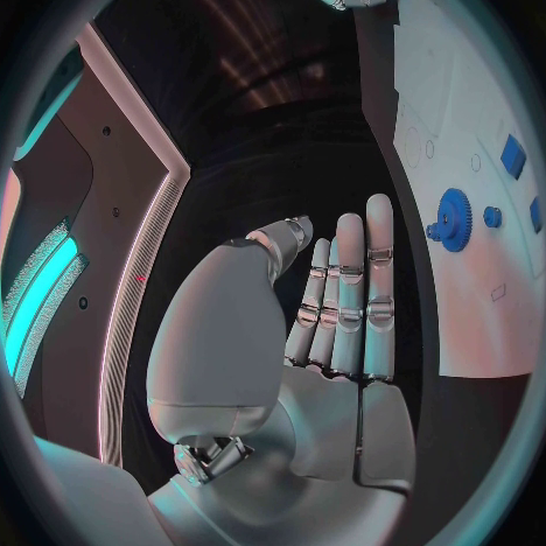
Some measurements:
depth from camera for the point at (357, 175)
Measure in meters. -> Its depth is about 0.810 m.
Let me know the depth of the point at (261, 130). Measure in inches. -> 50.8 in or so.
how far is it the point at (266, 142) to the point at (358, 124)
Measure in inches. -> About 30.5 in.
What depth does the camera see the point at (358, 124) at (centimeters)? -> Estimated at 91.8 cm.
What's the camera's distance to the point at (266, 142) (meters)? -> I'd estimate 1.199 m.
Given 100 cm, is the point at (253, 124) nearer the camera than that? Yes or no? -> No
